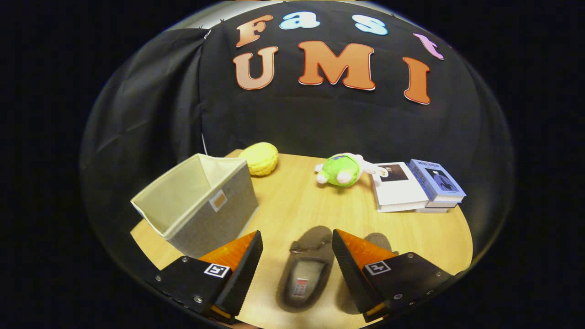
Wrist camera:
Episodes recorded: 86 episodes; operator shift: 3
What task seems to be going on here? The gripper seems to be reaching for a shoe on the table, perhaps to pick it up or move it.
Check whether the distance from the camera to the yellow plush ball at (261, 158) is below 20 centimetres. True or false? false
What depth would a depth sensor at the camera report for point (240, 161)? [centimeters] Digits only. 31.7
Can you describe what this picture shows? A two-fingered gripper reaches over a wooden table holding a fabric bin, shoes, a yellow round object, a plush toy and some books or boxes, with large letters on a dark cloth behind.
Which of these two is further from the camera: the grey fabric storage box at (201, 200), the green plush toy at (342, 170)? green plush toy
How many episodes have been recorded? 86 episodes
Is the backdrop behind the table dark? Yes, a black cloth hangs behind the table.
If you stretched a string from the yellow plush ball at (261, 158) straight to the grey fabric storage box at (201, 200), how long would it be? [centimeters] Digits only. 33.8
